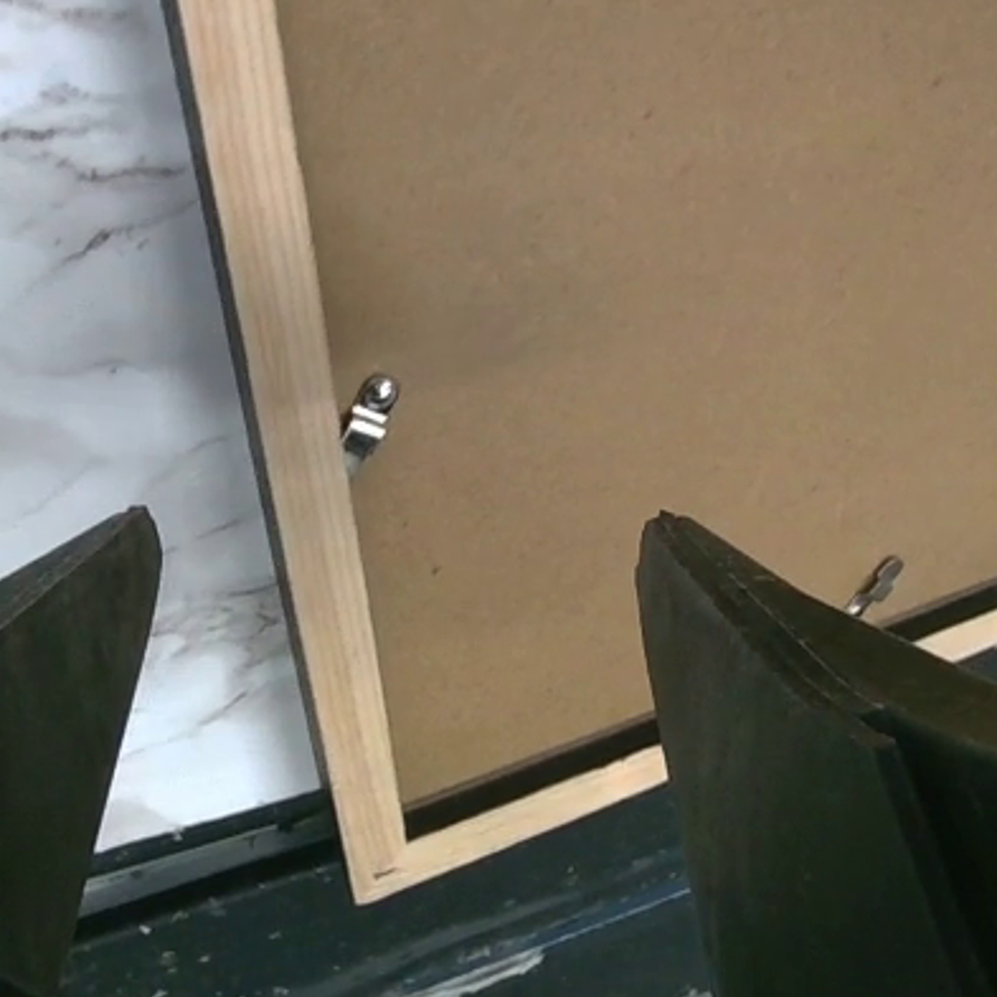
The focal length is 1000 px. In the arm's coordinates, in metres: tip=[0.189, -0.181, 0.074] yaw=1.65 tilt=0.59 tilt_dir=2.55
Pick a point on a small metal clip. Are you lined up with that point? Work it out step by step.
Small metal clip: pixel (379, 391)
Spot straight below the gripper: (321, 428)
Gap right in the picture ≈ 0.014 m
Gap up in the picture ≈ 0.001 m
Picture right, in the arm's axes = (cos(yaw), sin(yaw)) = (cos(1.65), sin(1.65)) = (-0.079, 0.997)
Picture up, in the arm's axes = (-sin(yaw), cos(yaw)) = (-0.997, -0.079)
Move = gap right × picture right + gap up × picture up = 0.014 × (-0.079, 0.997) + 0.001 × (-0.997, -0.079) = (-0.002, 0.014) m
Target = tip + move = (0.189, -0.181) + (-0.002, 0.014) = (0.187, -0.167) m
Distance to move = √((-0.002)² + 0.014²) = 0.014 m
Lined up (within 0.02 m)? 0.014 < 0.02, so yes
